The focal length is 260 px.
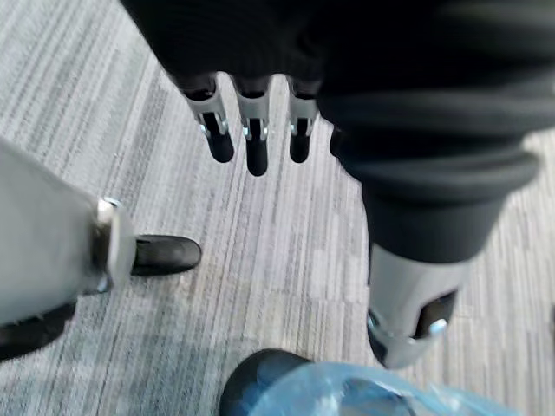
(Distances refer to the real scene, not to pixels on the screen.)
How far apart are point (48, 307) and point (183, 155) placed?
0.416m

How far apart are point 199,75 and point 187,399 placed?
1.679 ft

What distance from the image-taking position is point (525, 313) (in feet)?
3.251

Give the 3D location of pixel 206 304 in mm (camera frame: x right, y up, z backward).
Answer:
(-139, -163, -469)

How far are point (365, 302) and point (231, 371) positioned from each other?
0.329m

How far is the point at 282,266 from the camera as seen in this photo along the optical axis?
0.539m

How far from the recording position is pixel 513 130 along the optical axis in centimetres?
4.7

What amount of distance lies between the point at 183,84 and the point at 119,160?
43.9 centimetres

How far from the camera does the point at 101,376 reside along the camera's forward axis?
0.396 metres

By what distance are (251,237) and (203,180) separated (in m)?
0.145

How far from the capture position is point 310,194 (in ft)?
1.979

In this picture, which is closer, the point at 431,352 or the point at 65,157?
the point at 65,157

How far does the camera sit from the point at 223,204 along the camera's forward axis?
515 millimetres

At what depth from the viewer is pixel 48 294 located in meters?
0.121

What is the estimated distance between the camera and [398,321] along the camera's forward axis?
0.247 feet

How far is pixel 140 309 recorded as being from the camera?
0.429 m

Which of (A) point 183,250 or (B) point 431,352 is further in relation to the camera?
(B) point 431,352

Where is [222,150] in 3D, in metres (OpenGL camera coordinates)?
(-0.039, 0.040, -0.165)

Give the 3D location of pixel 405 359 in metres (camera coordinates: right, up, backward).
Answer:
(0.043, -0.051, -0.092)

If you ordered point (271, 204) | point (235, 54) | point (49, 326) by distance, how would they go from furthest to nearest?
point (271, 204)
point (49, 326)
point (235, 54)

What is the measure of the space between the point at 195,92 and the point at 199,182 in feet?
1.351

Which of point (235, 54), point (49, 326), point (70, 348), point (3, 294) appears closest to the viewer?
point (235, 54)

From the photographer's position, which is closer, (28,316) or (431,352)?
(28,316)
